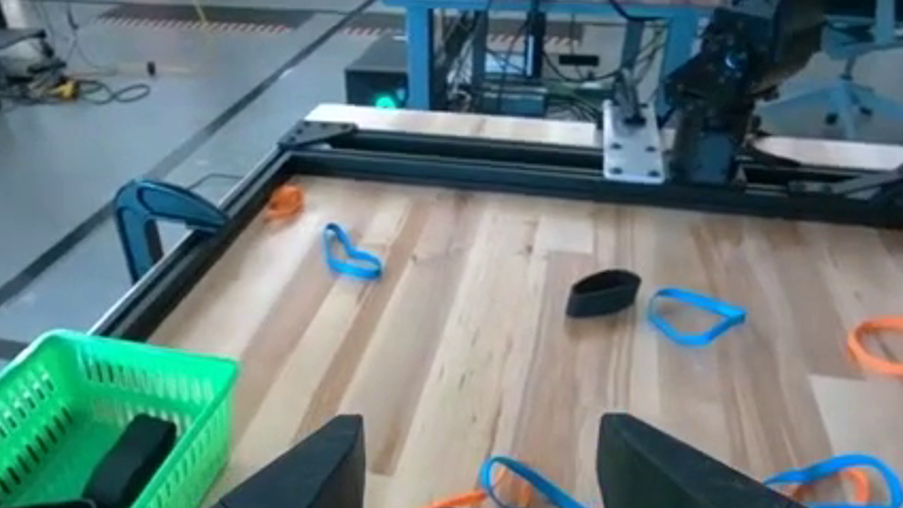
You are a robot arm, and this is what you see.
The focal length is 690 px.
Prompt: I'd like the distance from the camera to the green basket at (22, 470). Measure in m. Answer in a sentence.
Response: The green basket at (22, 470) lies at roughly 0.337 m from the camera.

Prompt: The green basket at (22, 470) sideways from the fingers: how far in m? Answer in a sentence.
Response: The left/right displacement of the green basket at (22, 470) relative to the tool tip is 0.211 m left.

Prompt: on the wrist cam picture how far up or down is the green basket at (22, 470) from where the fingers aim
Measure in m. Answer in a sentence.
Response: The up/down move of the end effector in its own frame that lines it up with the green basket at (22, 470) is 0.125 m down.

